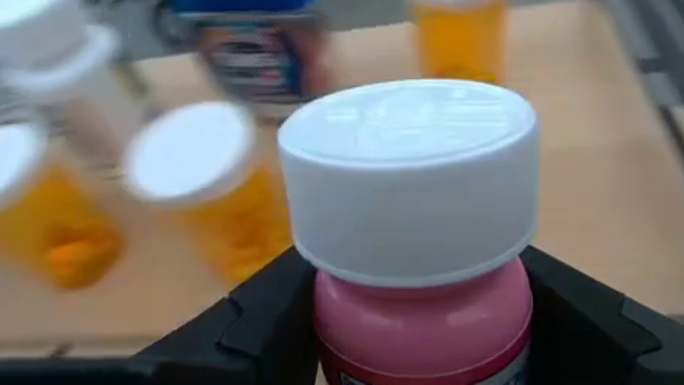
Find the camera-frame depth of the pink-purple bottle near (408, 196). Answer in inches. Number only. 2.5
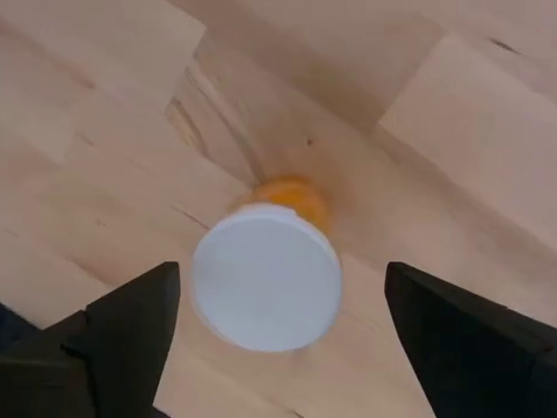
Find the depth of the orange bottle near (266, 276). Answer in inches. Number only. 4.2
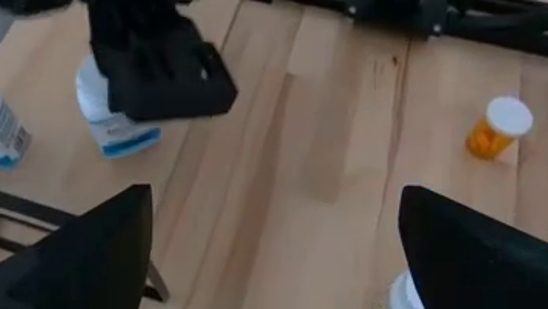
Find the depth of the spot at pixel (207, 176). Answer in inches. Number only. 21.4
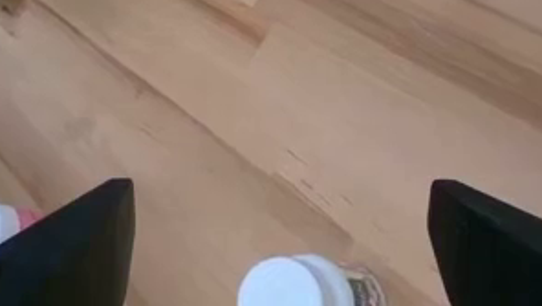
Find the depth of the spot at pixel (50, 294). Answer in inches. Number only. 2.7
